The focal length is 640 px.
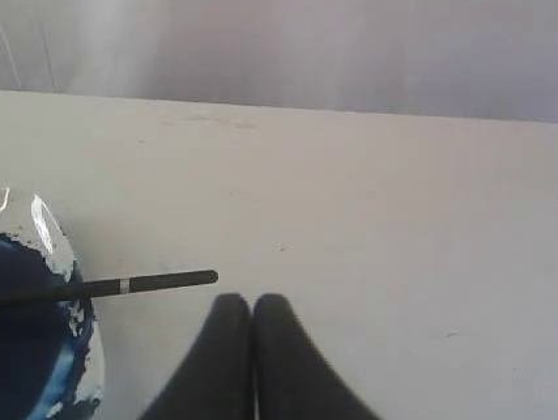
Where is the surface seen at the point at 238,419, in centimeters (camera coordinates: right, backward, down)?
(-0.5, -8.1, 2.6)

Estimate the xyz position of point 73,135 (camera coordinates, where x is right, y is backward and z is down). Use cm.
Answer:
(-19.0, -58.3, -6.9)

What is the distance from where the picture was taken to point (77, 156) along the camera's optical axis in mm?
556

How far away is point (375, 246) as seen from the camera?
1.498 ft

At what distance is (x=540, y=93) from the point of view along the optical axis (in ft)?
2.108

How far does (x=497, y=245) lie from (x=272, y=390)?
1.306ft

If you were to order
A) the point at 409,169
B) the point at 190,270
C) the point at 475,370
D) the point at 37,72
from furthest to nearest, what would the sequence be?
the point at 37,72
the point at 409,169
the point at 190,270
the point at 475,370

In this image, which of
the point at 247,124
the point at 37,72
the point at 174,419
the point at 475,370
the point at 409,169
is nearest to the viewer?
the point at 174,419

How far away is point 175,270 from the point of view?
443 millimetres

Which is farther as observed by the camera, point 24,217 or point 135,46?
point 135,46

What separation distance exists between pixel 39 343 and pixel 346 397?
1.130 ft

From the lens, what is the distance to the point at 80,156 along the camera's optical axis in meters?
0.556

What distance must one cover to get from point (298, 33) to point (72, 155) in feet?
0.842

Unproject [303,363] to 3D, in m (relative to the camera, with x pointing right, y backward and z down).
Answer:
(0.003, -0.092, 0.021)

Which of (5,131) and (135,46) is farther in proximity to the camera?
(135,46)

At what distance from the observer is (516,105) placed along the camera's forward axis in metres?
0.655

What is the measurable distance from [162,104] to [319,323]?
310 mm

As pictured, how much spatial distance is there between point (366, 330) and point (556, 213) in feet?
0.588

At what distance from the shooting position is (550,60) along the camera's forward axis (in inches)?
24.39

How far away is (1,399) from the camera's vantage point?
36.0cm

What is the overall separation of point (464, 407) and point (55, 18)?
0.584m

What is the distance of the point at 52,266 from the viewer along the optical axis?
1.420 ft

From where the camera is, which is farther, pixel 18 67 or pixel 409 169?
pixel 18 67
